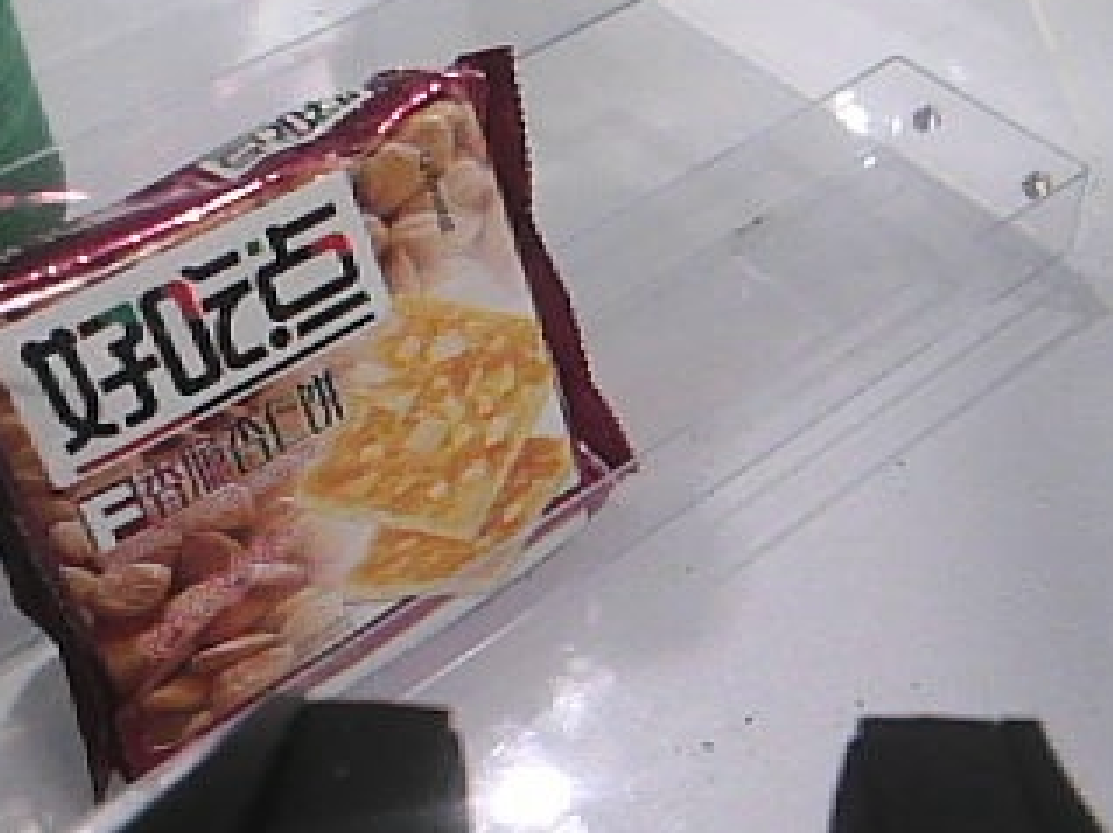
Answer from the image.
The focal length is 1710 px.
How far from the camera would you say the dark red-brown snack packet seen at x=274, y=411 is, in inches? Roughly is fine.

about 14 inches

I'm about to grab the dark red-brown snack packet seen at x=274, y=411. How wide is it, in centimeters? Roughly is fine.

about 14 centimeters

